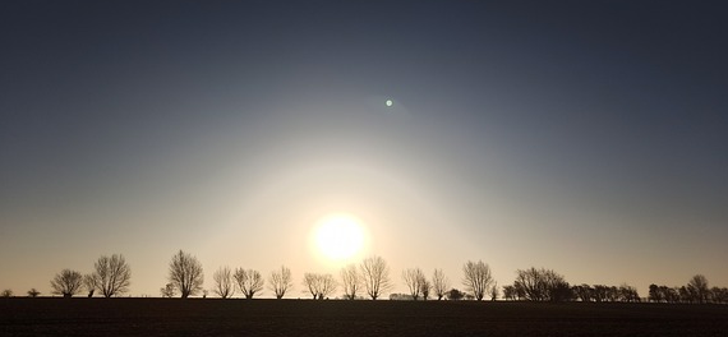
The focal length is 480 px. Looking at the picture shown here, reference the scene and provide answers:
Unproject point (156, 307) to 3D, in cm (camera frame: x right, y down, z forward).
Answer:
(-3388, 2266, 7742)

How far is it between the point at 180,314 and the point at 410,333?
34.1 m

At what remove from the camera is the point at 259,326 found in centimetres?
5508

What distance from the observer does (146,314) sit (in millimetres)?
64502

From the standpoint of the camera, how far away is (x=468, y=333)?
51.0m

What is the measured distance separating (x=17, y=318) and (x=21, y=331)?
1139 centimetres

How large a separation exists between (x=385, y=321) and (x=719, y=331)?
129 feet

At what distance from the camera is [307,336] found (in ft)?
158

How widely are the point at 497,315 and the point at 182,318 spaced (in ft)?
157

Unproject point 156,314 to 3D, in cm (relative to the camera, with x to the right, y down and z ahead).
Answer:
(-2834, 2000, 6475)

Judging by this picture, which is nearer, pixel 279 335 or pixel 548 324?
pixel 279 335

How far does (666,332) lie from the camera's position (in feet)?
178

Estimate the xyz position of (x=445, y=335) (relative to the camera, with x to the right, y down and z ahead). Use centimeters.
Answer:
(855, 1762, 5005)

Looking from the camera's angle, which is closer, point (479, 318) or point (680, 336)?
point (680, 336)

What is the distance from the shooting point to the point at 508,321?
66998 millimetres

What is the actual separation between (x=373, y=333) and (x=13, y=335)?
111 ft

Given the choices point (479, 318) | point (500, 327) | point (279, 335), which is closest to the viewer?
point (279, 335)

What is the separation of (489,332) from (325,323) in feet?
65.5

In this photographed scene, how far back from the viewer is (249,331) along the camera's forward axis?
166 feet

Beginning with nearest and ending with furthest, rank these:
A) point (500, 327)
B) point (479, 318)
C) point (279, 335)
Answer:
point (279, 335) < point (500, 327) < point (479, 318)

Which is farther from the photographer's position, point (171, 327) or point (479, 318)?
point (479, 318)

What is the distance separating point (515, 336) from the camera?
1961 inches

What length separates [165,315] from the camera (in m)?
63.4
